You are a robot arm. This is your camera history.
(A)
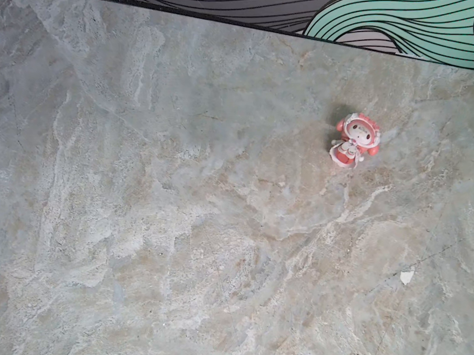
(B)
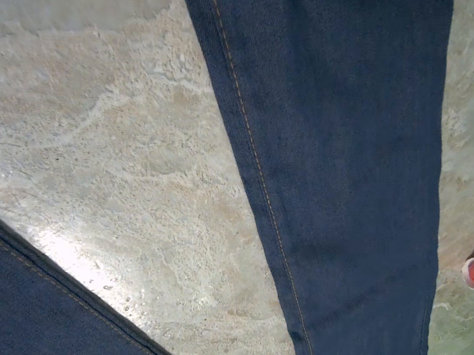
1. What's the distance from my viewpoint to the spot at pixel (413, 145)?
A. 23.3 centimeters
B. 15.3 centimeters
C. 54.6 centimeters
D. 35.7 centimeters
A. 23.3 centimeters
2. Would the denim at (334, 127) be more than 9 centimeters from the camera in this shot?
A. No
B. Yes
B. Yes
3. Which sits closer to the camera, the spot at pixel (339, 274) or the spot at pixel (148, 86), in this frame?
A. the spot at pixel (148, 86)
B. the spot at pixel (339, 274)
A. the spot at pixel (148, 86)
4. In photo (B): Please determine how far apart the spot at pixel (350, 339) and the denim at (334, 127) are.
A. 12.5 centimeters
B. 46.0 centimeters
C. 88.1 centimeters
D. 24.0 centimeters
D. 24.0 centimeters
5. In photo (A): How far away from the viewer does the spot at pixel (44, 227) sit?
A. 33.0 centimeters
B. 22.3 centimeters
A. 33.0 centimeters
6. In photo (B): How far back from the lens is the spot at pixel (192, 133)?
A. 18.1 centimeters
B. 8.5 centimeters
A. 18.1 centimeters
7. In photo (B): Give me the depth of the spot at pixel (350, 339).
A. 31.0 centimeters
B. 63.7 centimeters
A. 31.0 centimeters
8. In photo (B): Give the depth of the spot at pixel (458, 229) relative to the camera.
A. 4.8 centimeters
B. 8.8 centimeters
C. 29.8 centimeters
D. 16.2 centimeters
C. 29.8 centimeters
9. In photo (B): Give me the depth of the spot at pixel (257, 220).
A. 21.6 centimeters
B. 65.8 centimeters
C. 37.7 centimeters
A. 21.6 centimeters
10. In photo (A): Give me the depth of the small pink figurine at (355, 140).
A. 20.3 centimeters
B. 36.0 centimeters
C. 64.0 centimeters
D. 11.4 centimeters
B. 36.0 centimeters
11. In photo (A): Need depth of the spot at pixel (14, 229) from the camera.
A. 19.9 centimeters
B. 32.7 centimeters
B. 32.7 centimeters
